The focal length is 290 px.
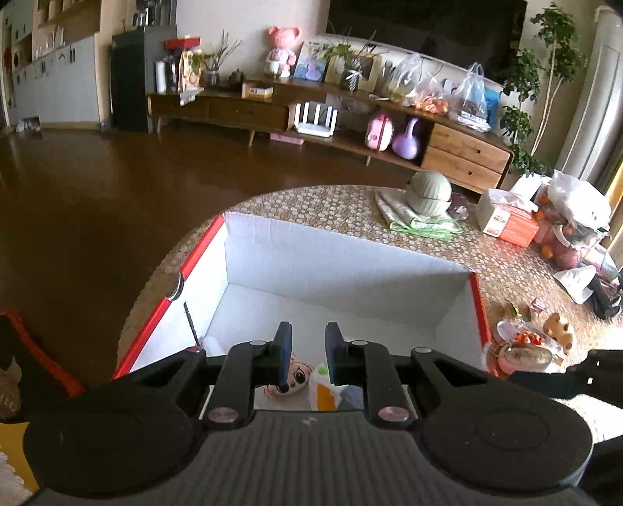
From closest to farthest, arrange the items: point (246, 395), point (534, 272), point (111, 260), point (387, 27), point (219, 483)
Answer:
point (219, 483)
point (246, 395)
point (534, 272)
point (111, 260)
point (387, 27)

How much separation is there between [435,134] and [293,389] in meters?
1.591

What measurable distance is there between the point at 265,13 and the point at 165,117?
1.127m

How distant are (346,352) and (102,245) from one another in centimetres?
139.3

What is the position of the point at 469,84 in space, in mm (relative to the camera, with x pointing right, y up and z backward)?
(948, 1035, -1302)

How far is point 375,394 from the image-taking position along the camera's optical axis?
0.070 m

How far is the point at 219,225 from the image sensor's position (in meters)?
0.287

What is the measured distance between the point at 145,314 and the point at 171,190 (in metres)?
1.332

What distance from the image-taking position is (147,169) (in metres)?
1.577

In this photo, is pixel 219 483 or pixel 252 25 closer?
pixel 219 483

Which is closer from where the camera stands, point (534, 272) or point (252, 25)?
point (534, 272)

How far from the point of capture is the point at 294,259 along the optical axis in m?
0.318

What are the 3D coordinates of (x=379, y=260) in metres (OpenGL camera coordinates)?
(0.073, -0.001, -0.296)

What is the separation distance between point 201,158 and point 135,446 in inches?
75.42

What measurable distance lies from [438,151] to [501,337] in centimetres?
142.3

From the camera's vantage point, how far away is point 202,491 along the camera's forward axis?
0.121ft

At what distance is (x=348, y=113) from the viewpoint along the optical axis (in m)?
1.777

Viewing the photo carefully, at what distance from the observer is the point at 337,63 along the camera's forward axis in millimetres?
1539

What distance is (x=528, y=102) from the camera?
3.934ft

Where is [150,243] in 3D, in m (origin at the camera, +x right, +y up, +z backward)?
(-0.700, 0.068, -1.152)

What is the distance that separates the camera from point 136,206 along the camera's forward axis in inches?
52.14

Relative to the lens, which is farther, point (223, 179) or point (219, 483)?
point (223, 179)

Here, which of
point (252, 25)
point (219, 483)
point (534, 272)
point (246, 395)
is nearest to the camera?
point (219, 483)
